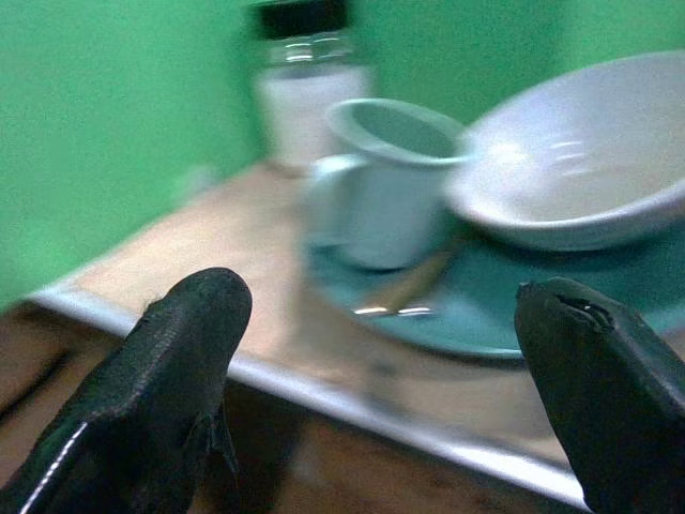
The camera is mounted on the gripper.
> Depth to pixel 347,359, please. Answer in a sentence.
I'd say 8.2 inches.
> i need the depth for pixel 553,85
Tell me briefly.
Maybe 10.8 inches.
> Depth to pixel 384,171, please. Answer in a sentence.
The depth is 7.9 inches.
> what depth is pixel 595,142 at
Answer in a sentence.
I'd say 10.2 inches.
